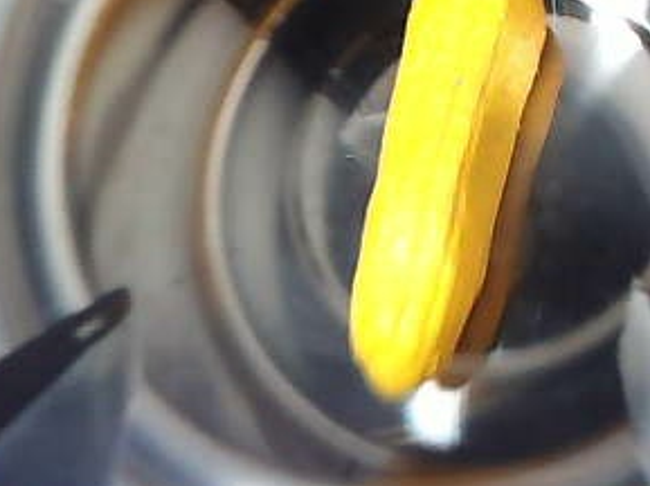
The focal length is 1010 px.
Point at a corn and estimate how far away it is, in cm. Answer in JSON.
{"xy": [477, 25], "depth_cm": 29.6}
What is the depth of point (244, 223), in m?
0.35
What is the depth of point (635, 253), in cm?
30.5
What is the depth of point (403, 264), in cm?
27.6
